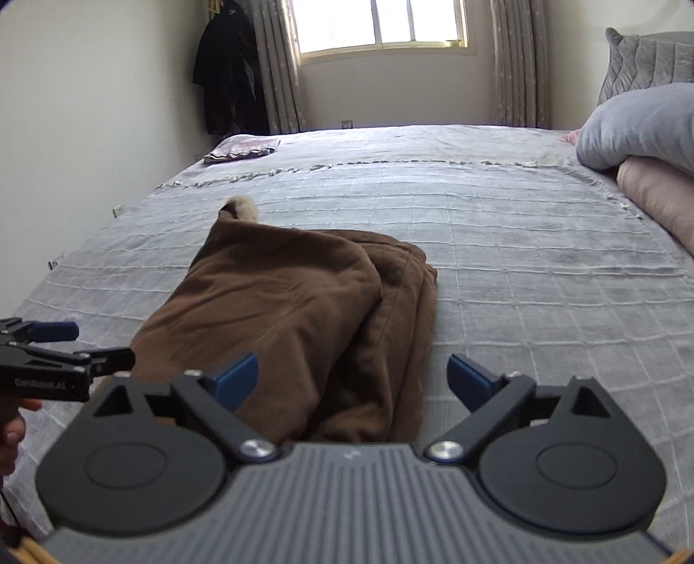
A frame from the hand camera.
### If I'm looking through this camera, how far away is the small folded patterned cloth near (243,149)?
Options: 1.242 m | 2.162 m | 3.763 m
1.242 m

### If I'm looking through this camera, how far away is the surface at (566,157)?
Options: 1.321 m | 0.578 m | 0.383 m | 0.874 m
0.874 m

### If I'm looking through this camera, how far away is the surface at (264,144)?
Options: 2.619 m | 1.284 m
1.284 m

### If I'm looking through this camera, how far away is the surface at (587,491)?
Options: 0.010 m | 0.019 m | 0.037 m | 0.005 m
0.037 m

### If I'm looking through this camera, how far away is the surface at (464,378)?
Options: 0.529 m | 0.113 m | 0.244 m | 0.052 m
0.113 m

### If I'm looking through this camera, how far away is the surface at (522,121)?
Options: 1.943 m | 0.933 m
1.943 m

